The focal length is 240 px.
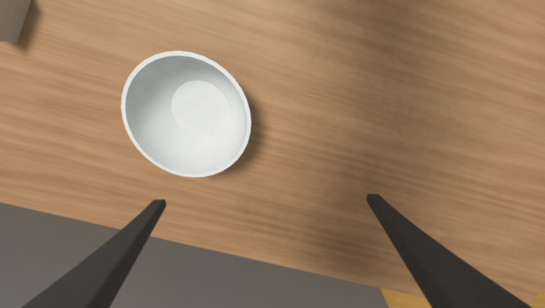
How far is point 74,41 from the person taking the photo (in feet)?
0.675

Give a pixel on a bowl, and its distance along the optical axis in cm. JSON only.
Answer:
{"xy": [186, 113], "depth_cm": 22.5}

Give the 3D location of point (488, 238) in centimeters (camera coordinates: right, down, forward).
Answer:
(25.5, 10.0, 28.3)

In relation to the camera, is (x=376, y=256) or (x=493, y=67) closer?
(x=493, y=67)

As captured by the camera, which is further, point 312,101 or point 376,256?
point 376,256

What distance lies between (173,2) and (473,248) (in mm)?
410

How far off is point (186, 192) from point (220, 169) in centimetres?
8.1

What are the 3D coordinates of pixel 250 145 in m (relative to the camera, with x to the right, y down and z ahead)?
(-0.022, -0.008, 0.241)

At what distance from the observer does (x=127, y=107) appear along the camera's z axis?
0.618 ft

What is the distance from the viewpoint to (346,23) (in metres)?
0.198

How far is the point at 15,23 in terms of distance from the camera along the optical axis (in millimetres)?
194

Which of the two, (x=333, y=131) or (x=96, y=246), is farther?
(x=96, y=246)

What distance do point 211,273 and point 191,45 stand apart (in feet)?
1.616

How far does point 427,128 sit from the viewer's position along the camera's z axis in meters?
0.232

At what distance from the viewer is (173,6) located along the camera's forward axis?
0.639 feet

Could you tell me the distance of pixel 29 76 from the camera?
0.217m

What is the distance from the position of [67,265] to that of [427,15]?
0.671m

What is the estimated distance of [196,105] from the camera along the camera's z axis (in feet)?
0.728
